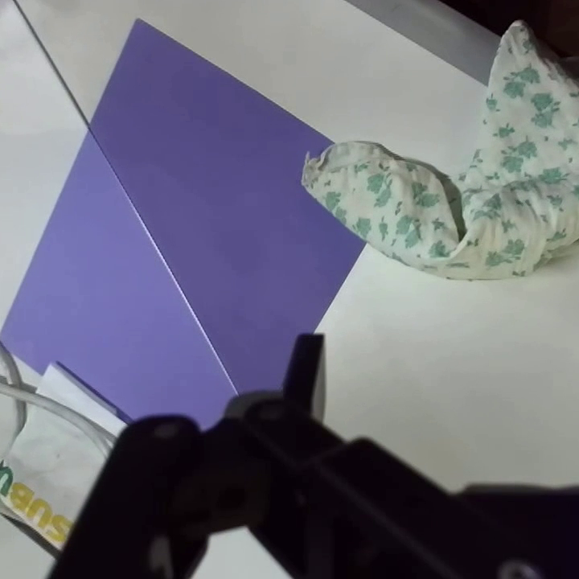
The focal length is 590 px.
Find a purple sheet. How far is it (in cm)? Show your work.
Pixel: (196, 258)
Edge pixels: (114, 404), (266, 100)
Size in pixels = √((266 - 114)² + (404 - 100)²) = 340 px
Physical size ≈ 30.2 cm
Distance = focal length × physical size / size in pixels = 590 × 30.2 / 340 = 52.4 cm
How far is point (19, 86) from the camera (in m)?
0.52
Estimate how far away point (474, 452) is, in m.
0.47
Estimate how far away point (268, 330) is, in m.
0.49
